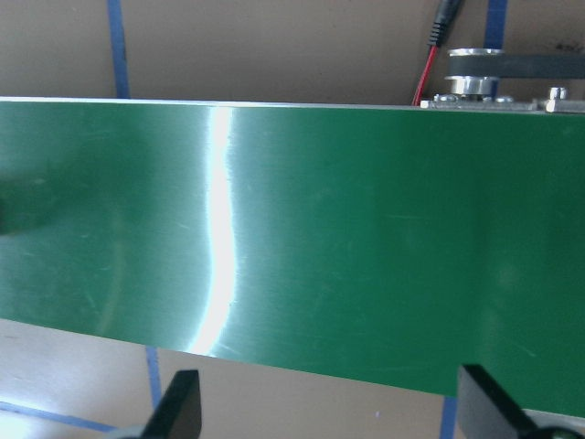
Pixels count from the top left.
Of the spot at <237, 35> and the spot at <461, 169>, which is a longer way from the camera? the spot at <237, 35>
The spot at <485, 103> — depth? around 7.6 inches
I want to know how far the spot at <264, 346> is from the camera. around 9.6 inches
